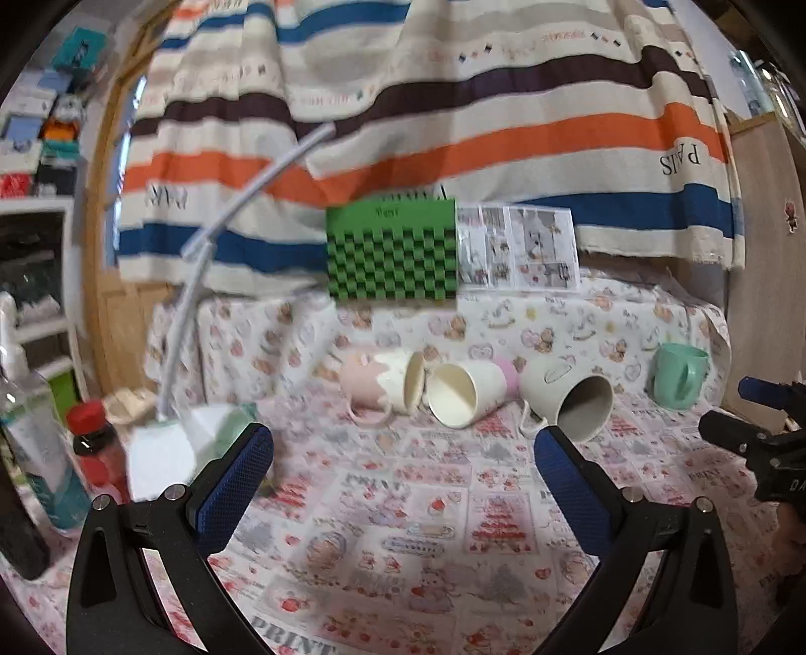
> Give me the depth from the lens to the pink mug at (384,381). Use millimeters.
Approximately 359 mm.
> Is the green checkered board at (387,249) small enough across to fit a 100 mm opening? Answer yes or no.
No
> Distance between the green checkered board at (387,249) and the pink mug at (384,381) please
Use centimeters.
16.7 cm or so.
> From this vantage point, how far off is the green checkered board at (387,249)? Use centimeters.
Roughly 38.8 cm.
